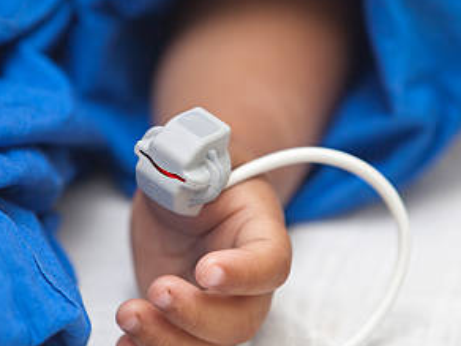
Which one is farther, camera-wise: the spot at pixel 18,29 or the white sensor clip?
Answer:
the spot at pixel 18,29
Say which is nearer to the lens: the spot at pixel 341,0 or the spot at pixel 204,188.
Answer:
the spot at pixel 204,188
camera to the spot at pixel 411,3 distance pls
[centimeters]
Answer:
around 39.3 cm
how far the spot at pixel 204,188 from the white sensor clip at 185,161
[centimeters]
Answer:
around 1.1 cm
